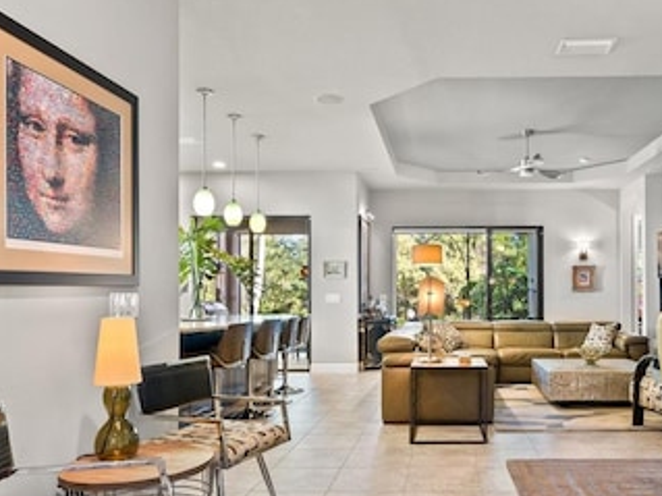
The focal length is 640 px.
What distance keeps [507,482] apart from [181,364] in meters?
2.06

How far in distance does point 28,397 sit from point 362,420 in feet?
12.6

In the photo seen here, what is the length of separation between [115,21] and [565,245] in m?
9.32

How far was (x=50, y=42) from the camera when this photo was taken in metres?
2.66

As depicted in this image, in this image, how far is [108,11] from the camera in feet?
10.1

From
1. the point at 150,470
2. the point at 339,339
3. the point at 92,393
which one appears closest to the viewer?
the point at 150,470

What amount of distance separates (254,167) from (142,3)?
6075 millimetres

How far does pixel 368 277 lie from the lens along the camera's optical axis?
11.0m

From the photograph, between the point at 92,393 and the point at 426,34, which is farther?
the point at 426,34

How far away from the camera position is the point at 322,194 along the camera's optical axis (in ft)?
32.1

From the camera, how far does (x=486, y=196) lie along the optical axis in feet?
36.6

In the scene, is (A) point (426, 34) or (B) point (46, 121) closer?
(B) point (46, 121)

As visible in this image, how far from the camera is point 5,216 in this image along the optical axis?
2354mm

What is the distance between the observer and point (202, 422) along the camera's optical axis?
10.1ft

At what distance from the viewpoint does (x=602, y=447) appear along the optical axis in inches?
179

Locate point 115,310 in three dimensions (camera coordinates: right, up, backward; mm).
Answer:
(-890, -276, -2914)

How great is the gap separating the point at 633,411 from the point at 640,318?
4.74 metres

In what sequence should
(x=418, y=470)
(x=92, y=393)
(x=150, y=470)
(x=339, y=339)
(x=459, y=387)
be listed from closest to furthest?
(x=150, y=470) < (x=92, y=393) < (x=418, y=470) < (x=459, y=387) < (x=339, y=339)

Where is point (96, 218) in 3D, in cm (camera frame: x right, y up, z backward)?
(-93, 11, -286)

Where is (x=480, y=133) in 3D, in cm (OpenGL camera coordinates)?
(190, 143, -796)

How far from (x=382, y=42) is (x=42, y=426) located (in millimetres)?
3284

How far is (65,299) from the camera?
271cm

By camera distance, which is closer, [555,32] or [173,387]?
[173,387]
